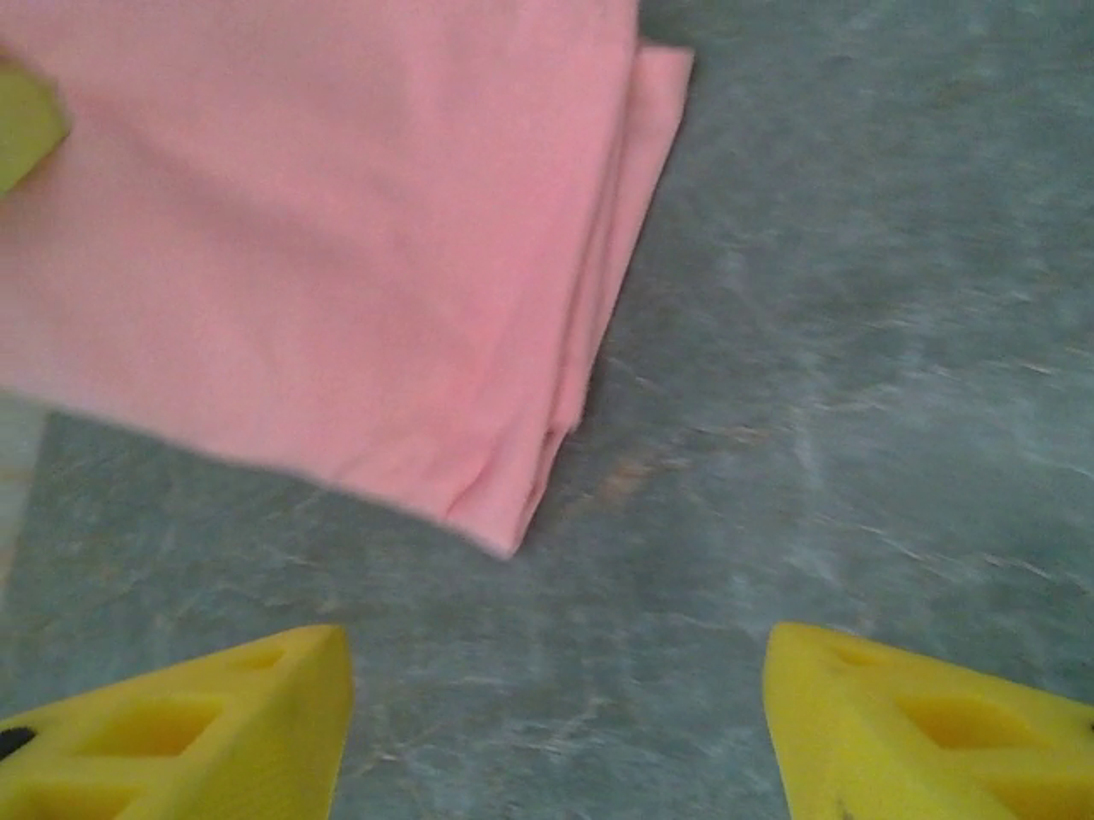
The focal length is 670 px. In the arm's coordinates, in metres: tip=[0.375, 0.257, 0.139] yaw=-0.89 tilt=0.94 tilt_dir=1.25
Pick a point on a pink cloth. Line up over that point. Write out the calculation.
Pink cloth: at (320, 246)
Where the gripper would land: (806, 629)
Offset right in the picture: about -0.124 m
Offset up in the picture: about 0.124 m
Picture right, in the arm's axes = (cos(yaw), sin(yaw)) = (cos(-0.89), sin(-0.89)) = (0.629, -0.777)
Picture up, in the arm's axes = (-sin(yaw), cos(yaw)) = (0.777, 0.629)
Move = offset right * picture right + offset up * picture up = -0.124 * (0.629, -0.777) + 0.124 * (0.777, 0.629) = (0.018, 0.174) m
New position = tip + move = (0.375, 0.257) + (0.018, 0.174) = (0.393, 0.431) m
Distance to move = sqrt(0.018^2 + 0.174^2) = 0.175 m
Lined up before moving (within 0.02 m)? 0.175 >= 0.02, so no
